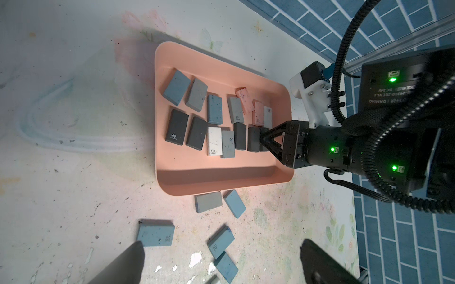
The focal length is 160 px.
On the screen, which way vertically is the large blue eraser at (234, 202) from the charcoal rectangular rubber eraser at (179, 117)? Up or down?
Options: up | down
down
Would the charcoal rectangular rubber eraser at (179, 117) turn out narrow enough for fingers spreading to 6 centimetres?
Options: Yes | No
Yes
